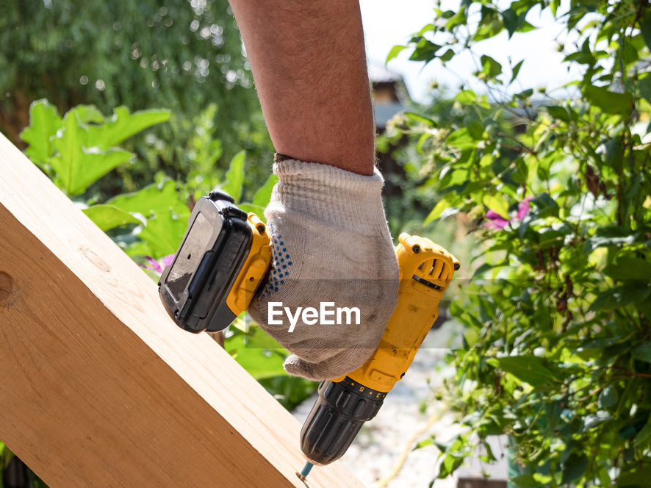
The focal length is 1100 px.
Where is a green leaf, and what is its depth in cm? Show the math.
Pixel: (122, 126)
Opposite edges: (83, 141), (169, 111)
Apparent size = √((169 - 83)² + (141 - 111)²) = 91 px
Actual size ≈ 13.1 cm
Depth = focal length · actual size / apparent size = 1100 · 13.1 / 91 = 158.4 cm
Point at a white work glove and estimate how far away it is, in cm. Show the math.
Pixel: (326, 268)
Opposite edges: (325, 164), (326, 378)
Apparent size = √((326 - 325)² + (378 - 164)²) = 214 px
Actual size ≈ 16.6 cm
Depth = focal length · actual size / apparent size = 1100 · 16.6 / 214 = 85.3 cm
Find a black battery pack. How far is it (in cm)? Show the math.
Pixel: (207, 264)
Opposite edges: (188, 331), (228, 195)
Apparent size = √((228 - 188)² + (331 - 195)²) = 142 px
Actual size ≈ 10.8 cm
Depth = focal length · actual size / apparent size = 1100 · 10.8 / 142 = 83.7 cm
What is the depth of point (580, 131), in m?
1.27
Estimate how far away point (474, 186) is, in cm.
129.8
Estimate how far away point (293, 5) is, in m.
0.78
